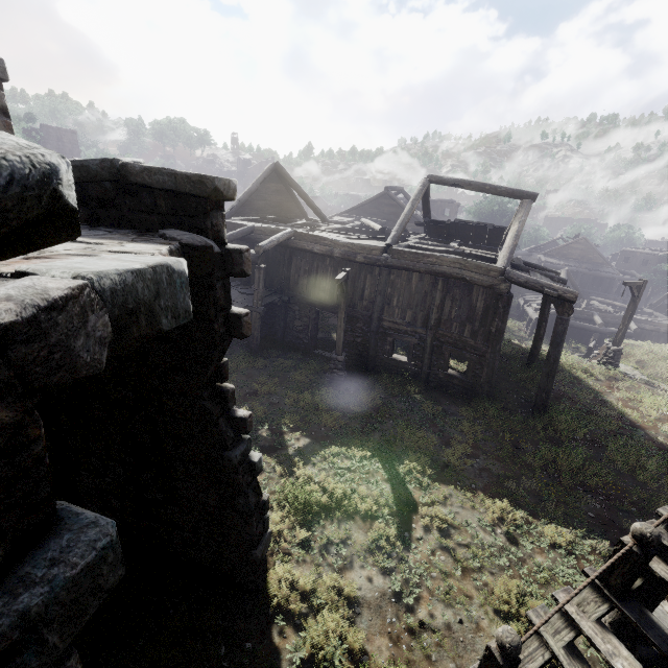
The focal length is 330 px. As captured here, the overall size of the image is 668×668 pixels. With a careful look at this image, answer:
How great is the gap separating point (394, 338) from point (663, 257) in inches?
2140

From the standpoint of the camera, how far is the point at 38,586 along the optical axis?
1.20m

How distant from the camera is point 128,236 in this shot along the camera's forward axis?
3.47 meters

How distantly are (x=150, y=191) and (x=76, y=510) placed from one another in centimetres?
355

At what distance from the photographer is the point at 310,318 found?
16.2 metres

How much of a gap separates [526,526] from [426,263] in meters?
9.17

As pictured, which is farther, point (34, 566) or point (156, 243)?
point (156, 243)

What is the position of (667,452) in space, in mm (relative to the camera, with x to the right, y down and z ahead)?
(11435, 4062, 11453)

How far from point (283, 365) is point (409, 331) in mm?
5804

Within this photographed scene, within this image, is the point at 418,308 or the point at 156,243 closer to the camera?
the point at 156,243

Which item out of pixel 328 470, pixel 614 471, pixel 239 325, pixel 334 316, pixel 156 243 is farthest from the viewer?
pixel 334 316

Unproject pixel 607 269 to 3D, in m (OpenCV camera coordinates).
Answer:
(35.09, -8.22, 42.78)

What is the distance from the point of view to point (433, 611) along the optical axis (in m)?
6.47

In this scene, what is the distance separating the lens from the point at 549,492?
934 centimetres

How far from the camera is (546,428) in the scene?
40.1 ft

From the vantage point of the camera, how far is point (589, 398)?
1459 cm

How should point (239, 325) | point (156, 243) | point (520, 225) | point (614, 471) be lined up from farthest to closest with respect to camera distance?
point (520, 225)
point (614, 471)
point (239, 325)
point (156, 243)

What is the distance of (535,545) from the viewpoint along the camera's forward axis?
7.91m

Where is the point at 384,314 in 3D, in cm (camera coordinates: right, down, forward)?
(221, -84, 1461)

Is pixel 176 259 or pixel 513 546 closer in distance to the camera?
pixel 176 259

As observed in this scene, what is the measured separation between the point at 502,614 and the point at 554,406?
343 inches

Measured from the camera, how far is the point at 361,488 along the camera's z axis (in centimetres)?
890

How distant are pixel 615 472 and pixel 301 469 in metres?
9.74
